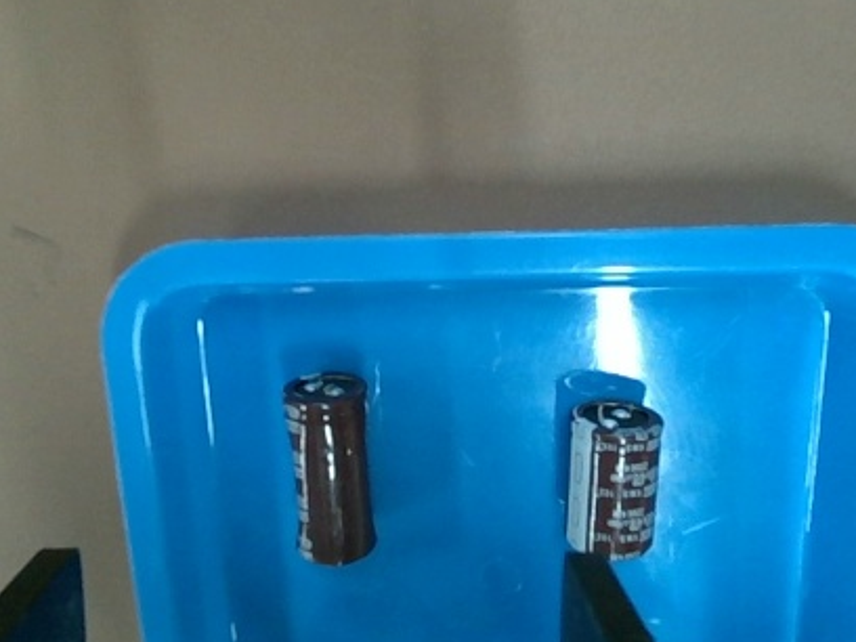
### which way to nudge the arm for the blue tray at (789,347), left or right
Return JSON.
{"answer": "right"}

### Figure out the distance from the fingertips to the brown cylindrical capacitor at (322,403). (in mm) Return JSON.
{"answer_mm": 106}

### I'm the arm. In my wrist camera, how far is the blue tray at (789,347) above or below where I'm pointing? (in mm) Return JSON. Use signs: + is up.
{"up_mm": 33}

### How much more forward travel do the fingers need to be level with the blue tray at (789,347)? (in mm) Return JSON.
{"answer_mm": 111}

